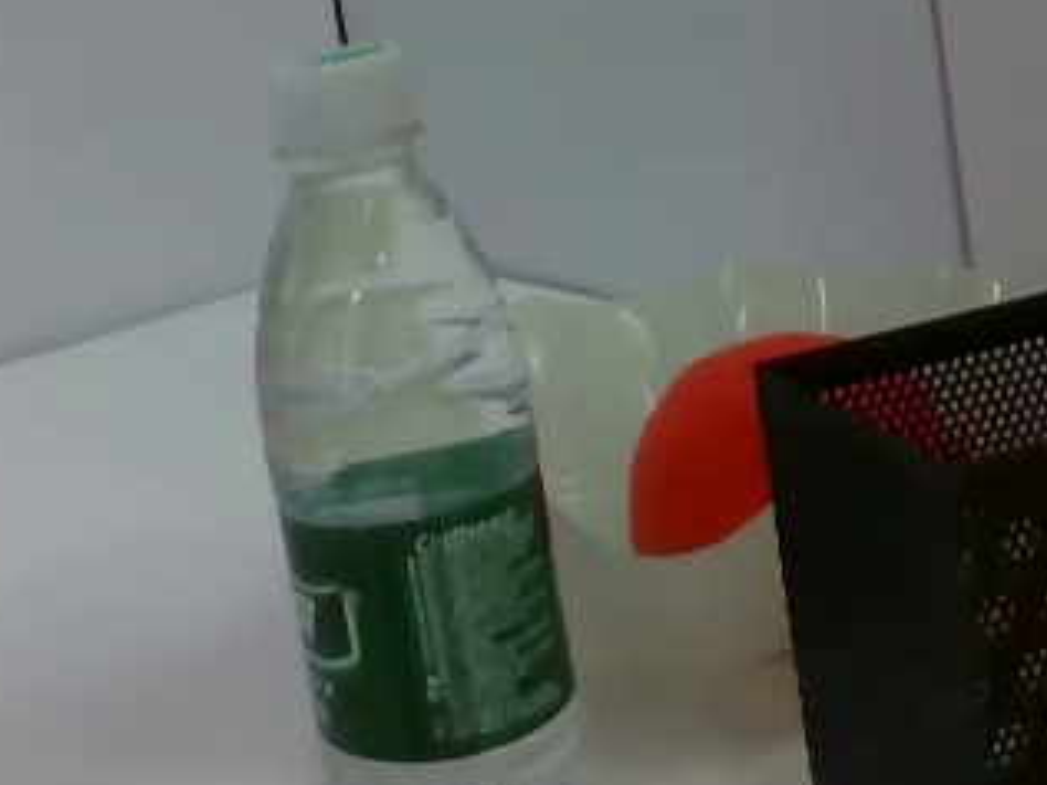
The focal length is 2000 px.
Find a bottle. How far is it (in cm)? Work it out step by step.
Position in the image: (392, 366)
Opposite edges: (272, 483), (533, 439)
Size in pixels = sqrt((533 - 272)^2 + (483 - 439)^2) = 265 px
Actual size: about 5.7 cm
Distance = focal length * actual size / size in pixels = 2000 * 5.7 / 265 = 43.0 cm
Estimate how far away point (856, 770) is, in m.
0.383
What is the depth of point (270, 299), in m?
0.433
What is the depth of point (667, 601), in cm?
47.3
